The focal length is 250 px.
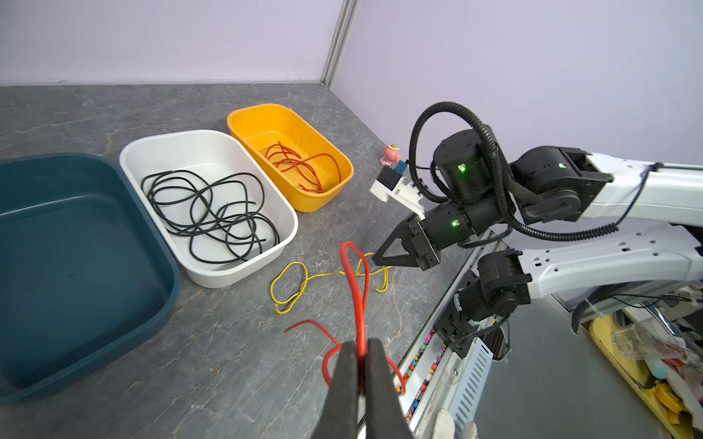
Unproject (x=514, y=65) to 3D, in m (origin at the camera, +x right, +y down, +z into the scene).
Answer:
(0.372, -0.332, 0.583)

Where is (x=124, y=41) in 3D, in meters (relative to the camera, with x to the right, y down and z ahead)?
(-0.452, -0.318, 0.481)

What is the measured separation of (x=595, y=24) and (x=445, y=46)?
0.30 m

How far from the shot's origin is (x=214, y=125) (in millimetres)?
527

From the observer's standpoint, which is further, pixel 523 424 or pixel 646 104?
pixel 646 104

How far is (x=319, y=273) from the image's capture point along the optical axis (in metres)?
0.42

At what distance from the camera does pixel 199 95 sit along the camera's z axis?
564 millimetres

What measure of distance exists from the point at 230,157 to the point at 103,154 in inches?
7.17

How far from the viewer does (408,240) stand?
356 millimetres

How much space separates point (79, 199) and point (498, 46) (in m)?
0.84

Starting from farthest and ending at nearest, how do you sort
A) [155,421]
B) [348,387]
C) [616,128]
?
[616,128]
[155,421]
[348,387]

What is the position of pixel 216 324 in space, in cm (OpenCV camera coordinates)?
(-18.1, 13.1, 31.9)

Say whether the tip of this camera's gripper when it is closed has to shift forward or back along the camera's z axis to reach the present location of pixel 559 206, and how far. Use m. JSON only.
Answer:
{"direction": "forward", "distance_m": 0.165}

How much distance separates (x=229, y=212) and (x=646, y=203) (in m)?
0.56

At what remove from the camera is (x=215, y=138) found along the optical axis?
1.416 ft

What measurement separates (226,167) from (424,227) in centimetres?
37.1

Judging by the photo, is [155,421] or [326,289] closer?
[155,421]

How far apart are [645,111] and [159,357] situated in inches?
34.94

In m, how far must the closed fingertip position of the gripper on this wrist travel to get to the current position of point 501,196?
0.26

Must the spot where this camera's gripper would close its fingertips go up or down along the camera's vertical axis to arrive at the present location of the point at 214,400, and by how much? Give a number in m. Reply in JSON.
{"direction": "down", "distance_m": 0.142}

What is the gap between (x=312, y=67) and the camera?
84.3 cm

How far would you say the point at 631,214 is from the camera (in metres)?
0.28

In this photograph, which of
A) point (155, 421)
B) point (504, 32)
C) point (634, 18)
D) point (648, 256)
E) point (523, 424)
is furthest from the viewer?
point (504, 32)

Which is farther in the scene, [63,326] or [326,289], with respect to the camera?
[326,289]

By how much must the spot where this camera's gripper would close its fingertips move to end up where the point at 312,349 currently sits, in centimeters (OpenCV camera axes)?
(-6.1, 12.4, 25.4)

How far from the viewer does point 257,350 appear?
0.32 m

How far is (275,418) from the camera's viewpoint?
28.9cm
